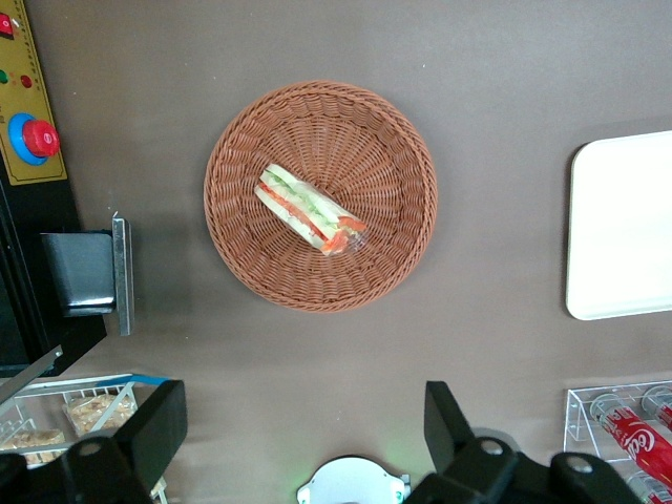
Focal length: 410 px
Query: Tell me the distance between the camera and the tray at pixel (620, 225).
Result: 0.579m.
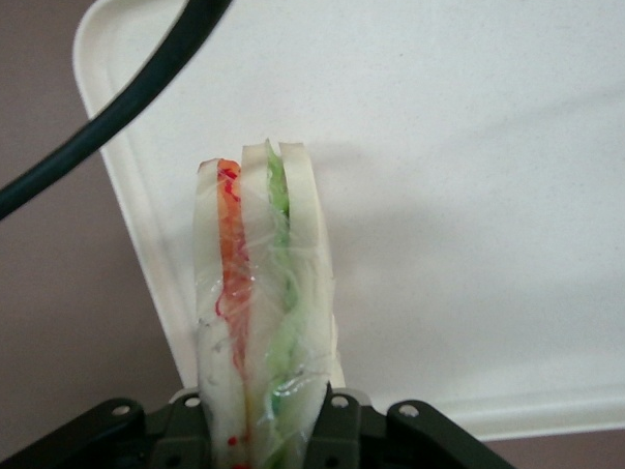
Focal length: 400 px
Query: Tell me the distance between the camera and the tray at pixel (474, 142).
Result: 0.192m.
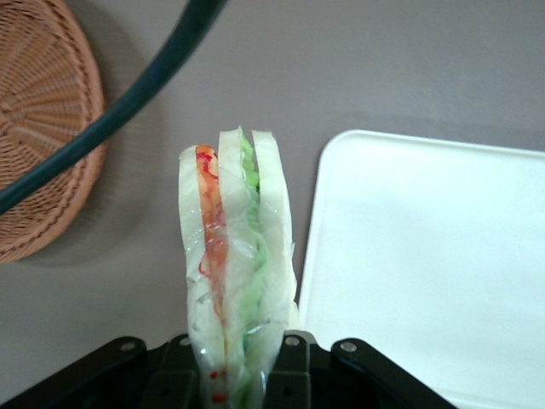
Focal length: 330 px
Query: Tell me the distance between the camera and the sandwich at pixel (232, 256).
Result: 0.117m.
